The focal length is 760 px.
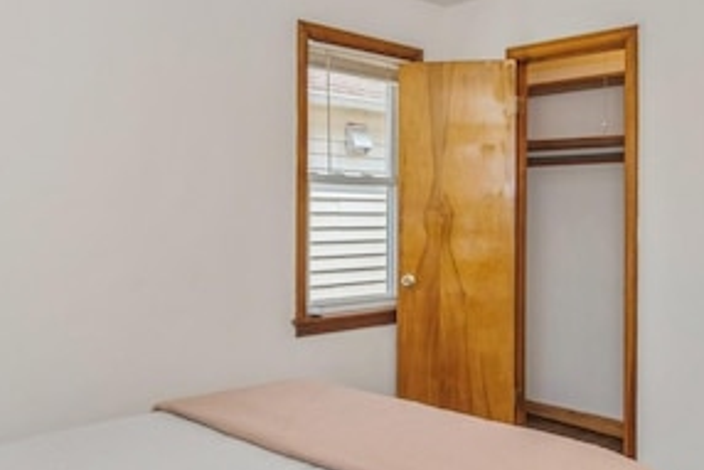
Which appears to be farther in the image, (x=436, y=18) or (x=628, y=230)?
(x=436, y=18)

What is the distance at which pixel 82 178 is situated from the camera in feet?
9.49

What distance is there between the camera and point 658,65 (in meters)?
3.25

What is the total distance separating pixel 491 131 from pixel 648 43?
0.85 metres

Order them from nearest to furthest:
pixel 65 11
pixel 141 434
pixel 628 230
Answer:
1. pixel 141 434
2. pixel 65 11
3. pixel 628 230

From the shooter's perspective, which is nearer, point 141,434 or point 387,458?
point 387,458

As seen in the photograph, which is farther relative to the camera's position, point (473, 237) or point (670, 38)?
point (473, 237)

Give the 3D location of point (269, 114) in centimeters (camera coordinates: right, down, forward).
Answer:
(-35, -54, 342)

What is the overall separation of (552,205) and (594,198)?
295mm

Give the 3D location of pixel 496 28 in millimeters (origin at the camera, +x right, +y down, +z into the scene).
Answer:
(762, -1082, 3917)

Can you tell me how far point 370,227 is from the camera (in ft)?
13.0

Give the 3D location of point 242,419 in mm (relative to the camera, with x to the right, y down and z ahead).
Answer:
(-329, 570, 2400)

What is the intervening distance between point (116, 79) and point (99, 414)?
1260 millimetres

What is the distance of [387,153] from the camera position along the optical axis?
3.98 metres

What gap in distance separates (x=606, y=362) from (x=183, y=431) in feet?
9.03

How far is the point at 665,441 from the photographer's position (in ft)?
10.7

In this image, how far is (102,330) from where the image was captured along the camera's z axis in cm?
295

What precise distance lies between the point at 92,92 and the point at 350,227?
143cm

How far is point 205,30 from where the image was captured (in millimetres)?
3219

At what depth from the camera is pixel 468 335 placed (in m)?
3.77

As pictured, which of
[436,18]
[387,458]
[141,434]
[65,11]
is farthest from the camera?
[436,18]

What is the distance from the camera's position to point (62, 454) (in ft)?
7.33

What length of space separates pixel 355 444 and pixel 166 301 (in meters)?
1.29
